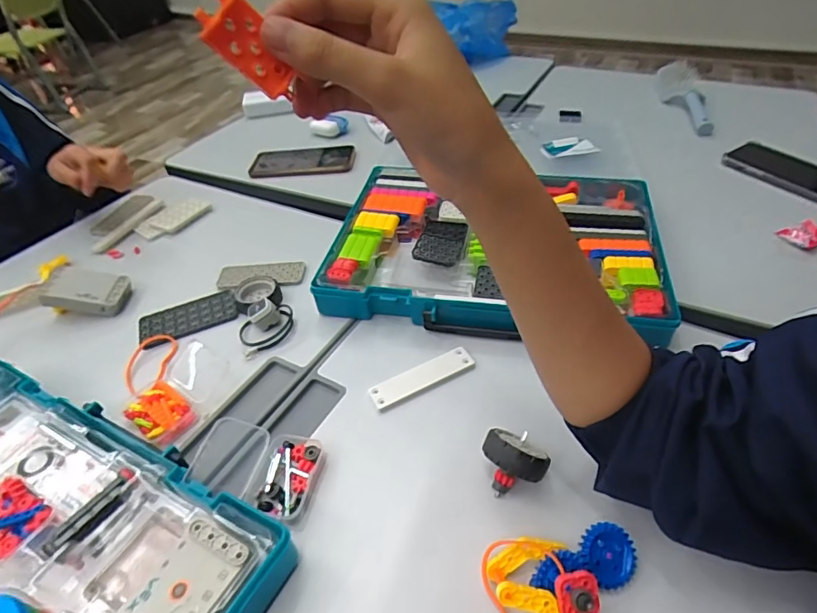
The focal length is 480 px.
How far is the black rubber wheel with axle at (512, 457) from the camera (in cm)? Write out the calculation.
Edge pixels: (486, 458), (550, 458)
Real size ~ 4.8 cm
Apparent size = 550 - 486 = 64 px
Distance from the camera = focal length * real size / apparent size = 480 * 4.8 / 64 = 36.0 cm
